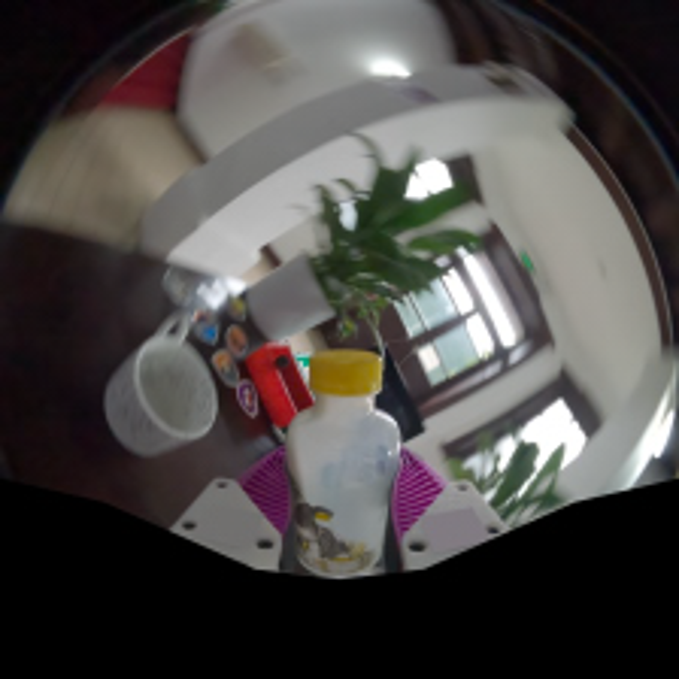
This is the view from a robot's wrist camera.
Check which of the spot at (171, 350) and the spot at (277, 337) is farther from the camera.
The farther one is the spot at (277, 337).

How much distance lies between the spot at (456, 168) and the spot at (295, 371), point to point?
Straight line: 392.7 cm.

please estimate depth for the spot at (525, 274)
Looks like 288.3 cm.

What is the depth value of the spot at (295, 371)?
Depth: 49.8 cm.

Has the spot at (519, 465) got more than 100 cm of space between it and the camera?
no

